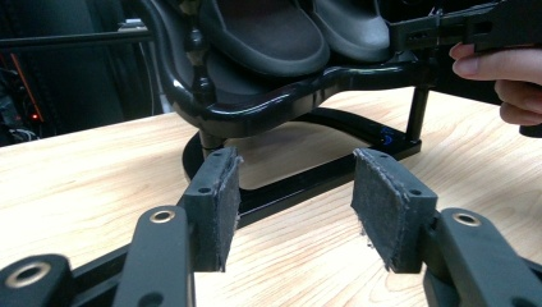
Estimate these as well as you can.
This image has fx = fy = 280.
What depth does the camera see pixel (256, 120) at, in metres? Somewhere near 0.193 metres.
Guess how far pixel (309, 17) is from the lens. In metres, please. The depth is 0.257 metres.
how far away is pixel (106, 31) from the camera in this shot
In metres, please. It's 1.307 metres away.
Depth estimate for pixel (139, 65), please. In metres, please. Close to 1.669 metres.
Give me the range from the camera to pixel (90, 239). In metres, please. Approximately 0.238 metres.
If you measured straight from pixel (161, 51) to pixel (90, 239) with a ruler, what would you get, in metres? Best guess: 0.171 metres.
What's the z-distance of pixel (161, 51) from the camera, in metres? Its depth is about 0.223 metres.
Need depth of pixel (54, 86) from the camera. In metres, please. The camera is 1.576 metres from pixel (54, 86).
